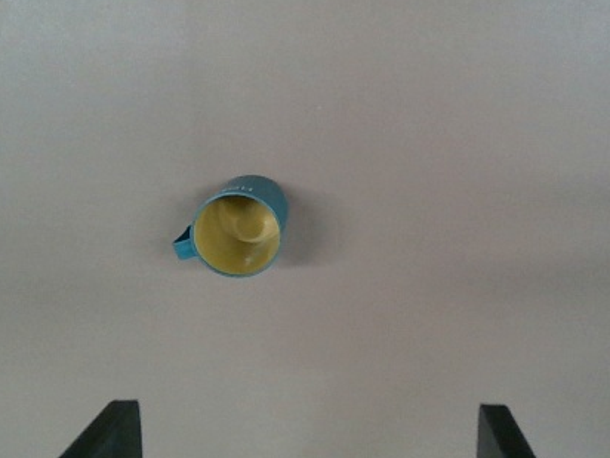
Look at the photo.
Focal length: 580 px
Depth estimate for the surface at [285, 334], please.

Roughly 66.2 centimeters

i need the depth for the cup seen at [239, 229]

Roughly 62.5 centimeters

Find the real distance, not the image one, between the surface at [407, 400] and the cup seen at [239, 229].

Roughly 28.5 centimeters

